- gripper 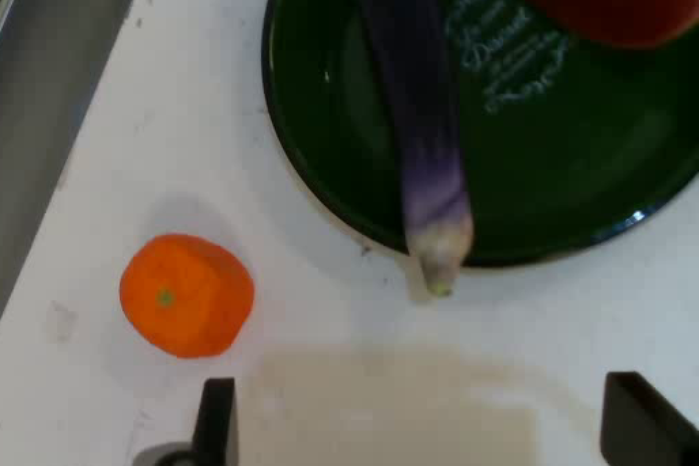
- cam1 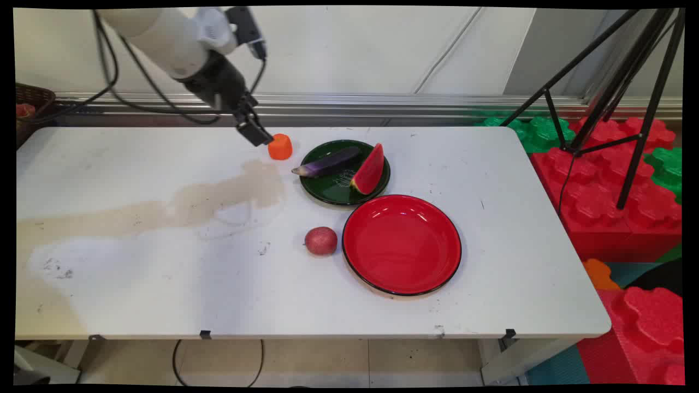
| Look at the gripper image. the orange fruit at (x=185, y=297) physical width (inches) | 2.6 |
